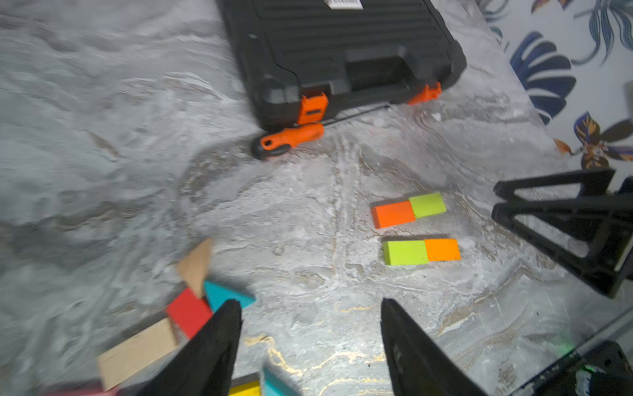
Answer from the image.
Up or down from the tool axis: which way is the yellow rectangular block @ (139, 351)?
Shift down.
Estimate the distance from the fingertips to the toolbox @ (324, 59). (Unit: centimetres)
About 28.2 centimetres from the toolbox @ (324, 59).
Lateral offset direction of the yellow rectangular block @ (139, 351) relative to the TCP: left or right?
That's left.
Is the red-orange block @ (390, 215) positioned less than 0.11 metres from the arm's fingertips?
No.
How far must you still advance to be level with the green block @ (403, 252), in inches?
Close to 6.7 inches.
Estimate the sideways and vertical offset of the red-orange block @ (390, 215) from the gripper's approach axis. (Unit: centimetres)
The gripper should go 11.1 centimetres right and 8.7 centimetres down.
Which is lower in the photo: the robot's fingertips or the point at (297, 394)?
In the photo, the point at (297, 394) appears lower than the robot's fingertips.
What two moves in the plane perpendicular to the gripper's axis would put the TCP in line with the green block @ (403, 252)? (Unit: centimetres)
To line the gripper up with the green block @ (403, 252) in its own frame, it should move 12.5 centimetres right and 12.3 centimetres down.
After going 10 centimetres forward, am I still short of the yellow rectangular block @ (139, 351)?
No.
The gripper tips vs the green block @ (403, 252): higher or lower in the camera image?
In the camera image, the gripper tips appear lower than the green block @ (403, 252).
